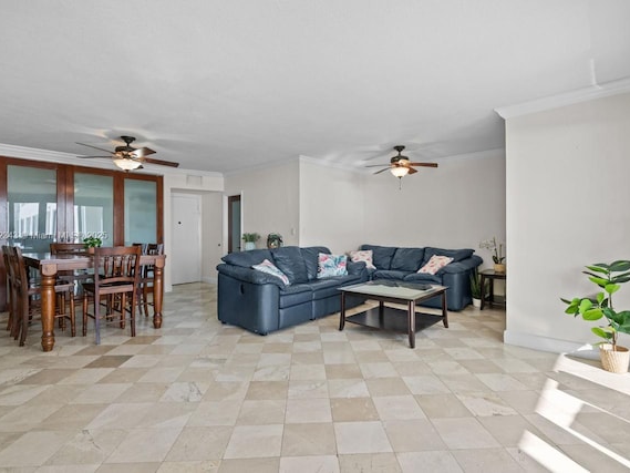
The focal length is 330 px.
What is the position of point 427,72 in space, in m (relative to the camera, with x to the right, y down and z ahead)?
(0.95, -1.37, 2.72)

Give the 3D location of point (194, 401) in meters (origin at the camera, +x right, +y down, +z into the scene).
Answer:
(-0.86, 1.18, 2.37)

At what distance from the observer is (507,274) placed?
353cm

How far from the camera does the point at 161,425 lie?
2.08 m

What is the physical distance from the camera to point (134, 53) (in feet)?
8.08

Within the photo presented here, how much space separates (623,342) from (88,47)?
16.3ft

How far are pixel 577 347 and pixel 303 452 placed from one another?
2879 mm

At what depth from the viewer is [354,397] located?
7.83 ft

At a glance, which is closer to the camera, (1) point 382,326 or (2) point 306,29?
(2) point 306,29

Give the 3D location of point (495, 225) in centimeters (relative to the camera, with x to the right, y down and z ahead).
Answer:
(309, -19, 551)

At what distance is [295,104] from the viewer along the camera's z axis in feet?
11.4

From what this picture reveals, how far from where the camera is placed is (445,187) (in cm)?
610

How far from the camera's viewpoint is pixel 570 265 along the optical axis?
3123mm

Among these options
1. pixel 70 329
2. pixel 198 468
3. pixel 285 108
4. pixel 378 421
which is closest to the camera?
pixel 198 468

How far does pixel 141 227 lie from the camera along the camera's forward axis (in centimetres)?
655

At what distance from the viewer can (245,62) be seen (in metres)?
2.58

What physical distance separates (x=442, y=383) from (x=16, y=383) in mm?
3397

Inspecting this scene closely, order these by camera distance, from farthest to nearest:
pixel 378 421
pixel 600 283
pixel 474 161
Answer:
pixel 474 161
pixel 600 283
pixel 378 421

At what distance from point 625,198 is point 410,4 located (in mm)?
2632

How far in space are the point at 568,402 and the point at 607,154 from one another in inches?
88.4

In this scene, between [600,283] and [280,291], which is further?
[280,291]

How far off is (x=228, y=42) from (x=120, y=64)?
0.98 metres
